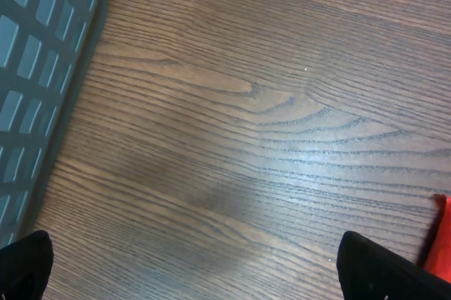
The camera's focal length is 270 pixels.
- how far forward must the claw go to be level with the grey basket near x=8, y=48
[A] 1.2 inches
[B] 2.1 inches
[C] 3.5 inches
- [C]
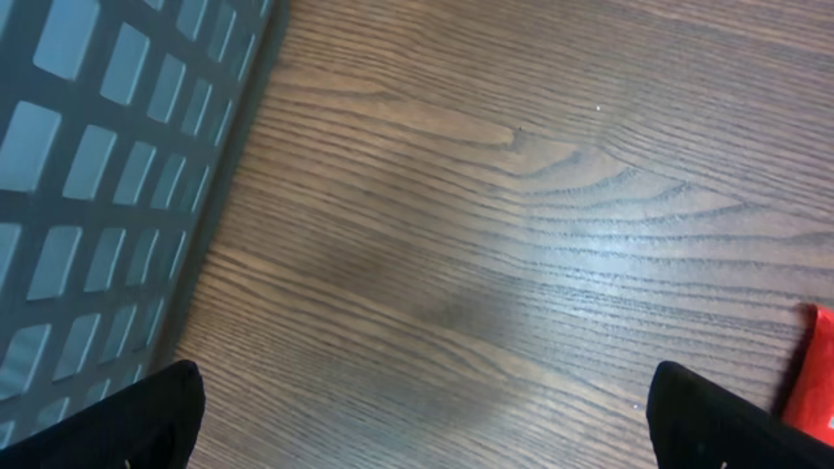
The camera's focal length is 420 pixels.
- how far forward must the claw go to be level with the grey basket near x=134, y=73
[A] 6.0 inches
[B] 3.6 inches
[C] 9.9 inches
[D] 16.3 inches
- [B]
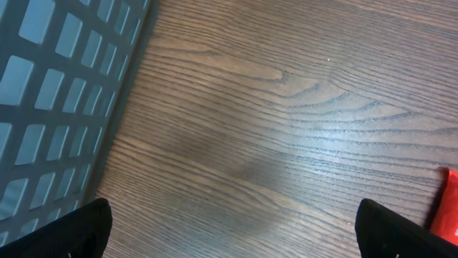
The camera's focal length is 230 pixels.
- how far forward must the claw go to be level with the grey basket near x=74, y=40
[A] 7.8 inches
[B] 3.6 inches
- [B]
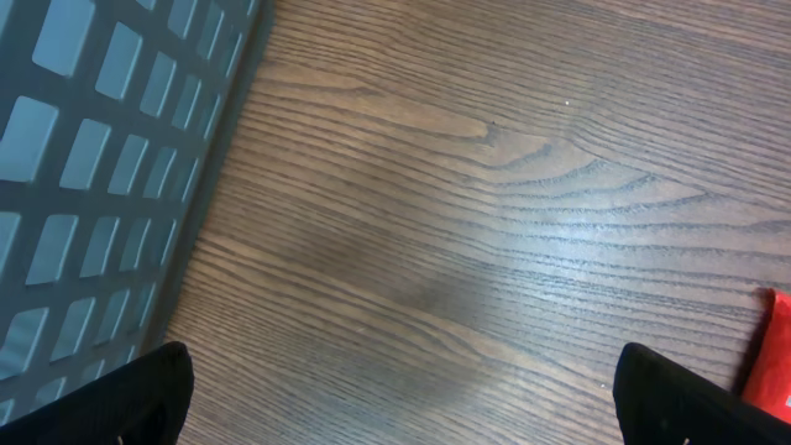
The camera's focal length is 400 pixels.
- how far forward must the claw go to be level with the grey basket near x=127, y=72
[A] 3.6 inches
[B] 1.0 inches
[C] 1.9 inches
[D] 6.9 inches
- [A]
